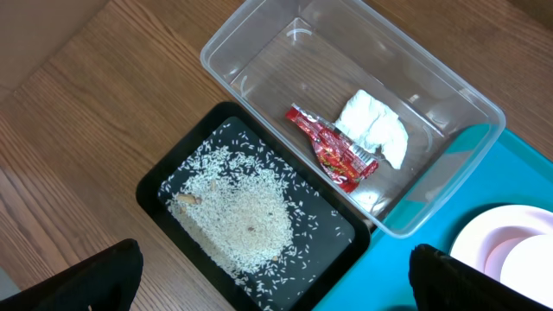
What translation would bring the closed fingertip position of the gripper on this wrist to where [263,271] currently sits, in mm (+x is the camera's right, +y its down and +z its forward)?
(-19, 124, 289)

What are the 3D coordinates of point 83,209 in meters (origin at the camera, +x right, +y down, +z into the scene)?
(-0.292, 0.079, 0.417)

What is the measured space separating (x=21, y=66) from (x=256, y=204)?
1.424 ft

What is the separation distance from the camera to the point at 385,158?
0.396 m

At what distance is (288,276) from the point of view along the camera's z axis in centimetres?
38.2

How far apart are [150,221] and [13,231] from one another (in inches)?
8.45

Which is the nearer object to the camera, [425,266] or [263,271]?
[425,266]

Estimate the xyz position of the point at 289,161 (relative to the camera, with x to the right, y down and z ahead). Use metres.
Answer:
(0.017, 0.007, 0.403)

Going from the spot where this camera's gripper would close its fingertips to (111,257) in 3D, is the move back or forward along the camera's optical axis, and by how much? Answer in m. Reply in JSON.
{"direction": "back", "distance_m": 0.017}

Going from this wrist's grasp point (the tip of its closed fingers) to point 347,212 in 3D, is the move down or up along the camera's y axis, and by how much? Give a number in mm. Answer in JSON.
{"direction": "down", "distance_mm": 43}

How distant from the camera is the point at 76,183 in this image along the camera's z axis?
424 millimetres

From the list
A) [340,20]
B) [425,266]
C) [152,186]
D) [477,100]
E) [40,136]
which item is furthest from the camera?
[40,136]

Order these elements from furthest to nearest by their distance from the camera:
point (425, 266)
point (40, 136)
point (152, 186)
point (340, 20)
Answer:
point (40, 136)
point (152, 186)
point (340, 20)
point (425, 266)

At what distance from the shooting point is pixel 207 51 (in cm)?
33.6

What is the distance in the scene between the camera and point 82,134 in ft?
1.430

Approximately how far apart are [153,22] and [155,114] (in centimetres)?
15.8

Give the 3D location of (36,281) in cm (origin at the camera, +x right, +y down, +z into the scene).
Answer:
(-35.2, 18.2, 40.6)

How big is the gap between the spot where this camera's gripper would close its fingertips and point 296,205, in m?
0.303

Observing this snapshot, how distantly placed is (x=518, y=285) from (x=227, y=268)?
35.0 centimetres

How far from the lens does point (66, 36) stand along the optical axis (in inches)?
18.14

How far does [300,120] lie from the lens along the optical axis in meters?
0.375

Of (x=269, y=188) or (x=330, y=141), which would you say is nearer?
(x=330, y=141)

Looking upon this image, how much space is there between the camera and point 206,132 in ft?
1.356

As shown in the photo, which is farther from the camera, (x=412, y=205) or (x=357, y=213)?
(x=357, y=213)

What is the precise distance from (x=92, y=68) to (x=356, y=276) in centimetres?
51.4

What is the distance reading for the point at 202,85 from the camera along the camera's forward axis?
436 mm
